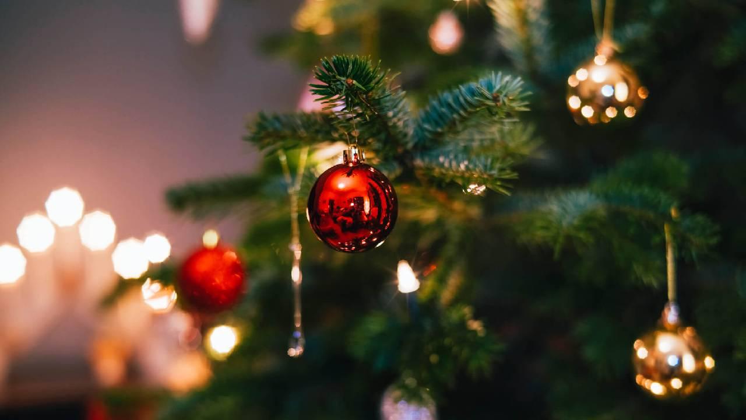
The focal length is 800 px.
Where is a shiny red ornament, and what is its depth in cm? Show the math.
Pixel: (352, 205)
Endpoints: (351, 252), (354, 147)
Apparent span = √((354 - 351)² + (252 - 147)²) = 105 px
True span ≈ 6.9 cm
Depth = focal length · true span / apparent span = 800 · 6.9 / 105 = 52.6 cm
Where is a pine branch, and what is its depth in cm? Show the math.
Pixel: (468, 108)
Endpoints: (413, 132), (522, 85)
Apparent span = √((522 - 413)² + (132 - 85)²) = 119 px
True span ≈ 8.2 cm
Depth = focal length · true span / apparent span = 800 · 8.2 / 119 = 55.1 cm
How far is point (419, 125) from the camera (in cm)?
58.8
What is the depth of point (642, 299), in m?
0.793
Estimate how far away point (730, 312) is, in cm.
67.7
